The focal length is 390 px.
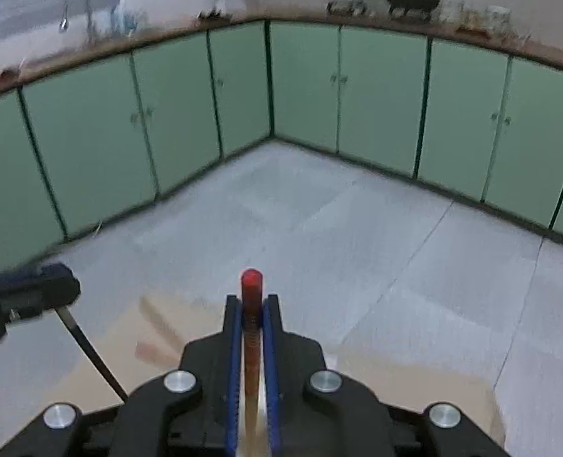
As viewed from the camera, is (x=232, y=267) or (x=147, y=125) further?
(x=147, y=125)

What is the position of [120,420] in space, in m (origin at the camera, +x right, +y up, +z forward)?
(-0.031, -0.039, 0.065)

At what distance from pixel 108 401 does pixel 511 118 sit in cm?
164.2

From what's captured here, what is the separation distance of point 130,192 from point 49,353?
834mm

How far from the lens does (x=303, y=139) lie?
218.4 cm

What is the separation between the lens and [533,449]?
76.0cm

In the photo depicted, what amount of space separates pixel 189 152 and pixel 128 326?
139.4 centimetres

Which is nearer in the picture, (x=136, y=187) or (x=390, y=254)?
(x=390, y=254)

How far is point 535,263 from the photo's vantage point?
1.35 metres

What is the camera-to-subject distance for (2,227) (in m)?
1.23

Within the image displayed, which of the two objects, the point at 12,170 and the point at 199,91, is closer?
the point at 12,170

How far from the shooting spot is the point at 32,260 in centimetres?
139.2

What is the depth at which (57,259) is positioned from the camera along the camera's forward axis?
144.8cm

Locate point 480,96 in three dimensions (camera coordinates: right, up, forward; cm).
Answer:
(84.8, 54.0, 139.8)

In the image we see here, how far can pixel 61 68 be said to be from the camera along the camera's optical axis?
1183mm

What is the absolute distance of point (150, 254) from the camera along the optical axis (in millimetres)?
1485

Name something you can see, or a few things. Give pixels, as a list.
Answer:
- red-topped chopstick (251, 284)
- dark chopstick (96, 359)

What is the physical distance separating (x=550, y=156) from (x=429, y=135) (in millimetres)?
580
